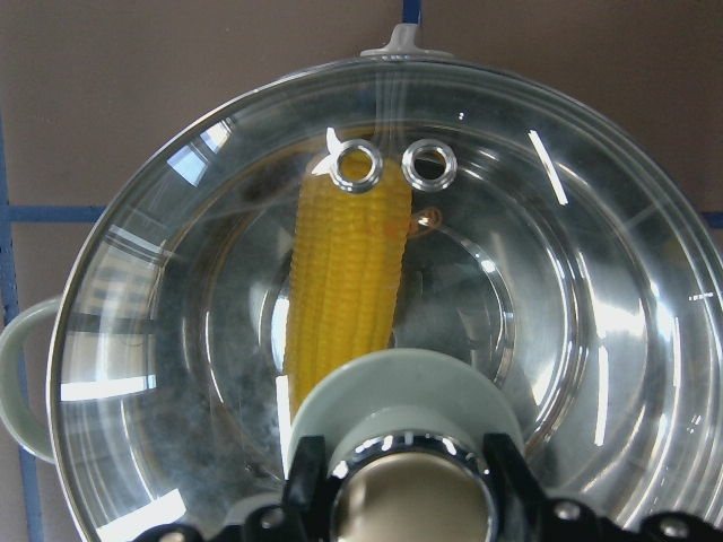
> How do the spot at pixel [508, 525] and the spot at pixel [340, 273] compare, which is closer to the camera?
the spot at pixel [508, 525]
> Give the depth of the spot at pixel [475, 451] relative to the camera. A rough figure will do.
~138 mm
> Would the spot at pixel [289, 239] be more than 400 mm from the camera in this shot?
no
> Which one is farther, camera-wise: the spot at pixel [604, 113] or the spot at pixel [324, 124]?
the spot at pixel [604, 113]
